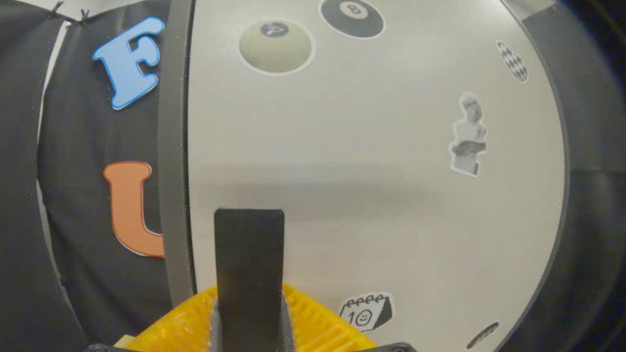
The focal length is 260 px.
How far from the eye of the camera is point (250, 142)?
0.135 meters

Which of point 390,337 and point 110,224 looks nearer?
point 390,337

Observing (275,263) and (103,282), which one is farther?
(103,282)

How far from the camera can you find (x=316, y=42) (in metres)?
0.141

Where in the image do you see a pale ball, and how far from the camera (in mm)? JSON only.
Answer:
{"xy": [276, 47], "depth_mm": 138}

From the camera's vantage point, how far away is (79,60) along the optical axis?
0.565 meters

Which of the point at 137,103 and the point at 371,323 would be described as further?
the point at 137,103

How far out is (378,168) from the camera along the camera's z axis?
147 millimetres

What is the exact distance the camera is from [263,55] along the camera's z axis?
5.37 inches

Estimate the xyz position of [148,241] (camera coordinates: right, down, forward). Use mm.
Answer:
(-449, 209, 605)

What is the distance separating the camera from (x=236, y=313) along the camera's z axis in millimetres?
102

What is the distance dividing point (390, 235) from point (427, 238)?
2.8cm

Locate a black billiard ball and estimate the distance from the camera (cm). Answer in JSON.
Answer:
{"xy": [351, 17], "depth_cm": 14.5}

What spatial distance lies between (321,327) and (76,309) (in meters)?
1.055

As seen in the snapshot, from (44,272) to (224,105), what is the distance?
0.959 metres

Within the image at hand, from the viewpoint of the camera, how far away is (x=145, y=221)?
606 millimetres

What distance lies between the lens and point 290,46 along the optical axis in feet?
0.456

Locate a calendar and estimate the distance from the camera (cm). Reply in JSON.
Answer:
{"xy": [367, 312], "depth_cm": 15.1}

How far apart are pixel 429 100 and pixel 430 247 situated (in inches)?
4.13

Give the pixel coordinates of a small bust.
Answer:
(469,135)

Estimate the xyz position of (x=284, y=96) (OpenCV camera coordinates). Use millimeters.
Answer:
(-14, -50, 138)

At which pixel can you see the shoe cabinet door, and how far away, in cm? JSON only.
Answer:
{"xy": [367, 160], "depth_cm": 14.6}
